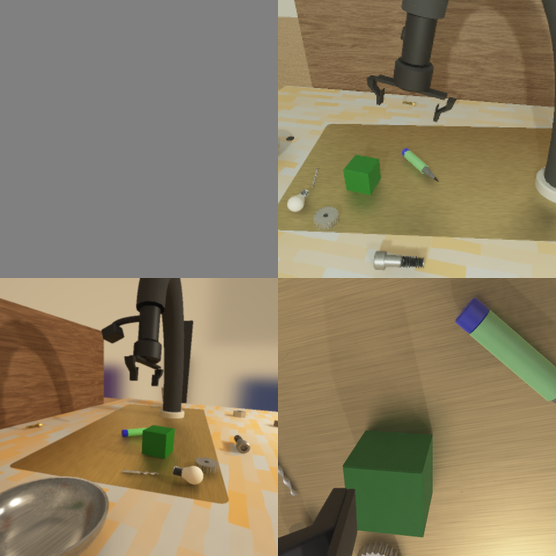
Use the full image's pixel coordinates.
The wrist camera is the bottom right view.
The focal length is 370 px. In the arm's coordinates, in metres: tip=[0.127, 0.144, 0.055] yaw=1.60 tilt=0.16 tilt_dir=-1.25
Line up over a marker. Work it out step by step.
Marker: pixel (524, 360)
Spot straight below the gripper: (500, 378)
Offset right in the image ≈ 0.012 m
Offset up in the image ≈ 0.018 m
Image right, in the arm's axes = (cos(yaw), sin(yaw)) = (cos(1.60), sin(1.60)) = (-0.029, 1.000)
Image up, in the arm's axes = (-sin(yaw), cos(yaw)) = (-1.000, -0.029)
Move = offset right × image right + offset up × image up = 0.012 × (-0.029, 1.000) + 0.018 × (-1.000, -0.029) = (-0.018, 0.011) m
New position = tip + move = (0.127, 0.144) + (-0.018, 0.011) = (0.109, 0.155) m
Distance to move = √((-0.018)² + 0.011²) = 0.021 m
Lined up before the move (within 0.02 m)? 0.021 ≥ 0.02, so no
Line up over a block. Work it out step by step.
Block: pixel (392, 481)
Spot straight below the gripper: (500, 378)
Offset right in the image ≈ -0.060 m
Offset up in the image ≈ -0.052 m
Image right, in the arm's axes = (cos(yaw), sin(yaw)) = (cos(1.60), sin(1.60)) = (-0.029, 1.000)
Image up, in the arm's axes = (-sin(yaw), cos(yaw)) = (-1.000, -0.029)
Move = offset right × image right + offset up × image up = -0.060 × (-0.029, 1.000) + (-0.052) × (-1.000, -0.029) = (0.054, -0.058) m
New position = tip + move = (0.127, 0.144) + (0.054, -0.058) = (0.181, 0.086) m
Distance to move = √(0.054² + (-0.058)²) = 0.079 m
Lined up before the move (within 0.02 m)? 0.079 ≥ 0.02, so no
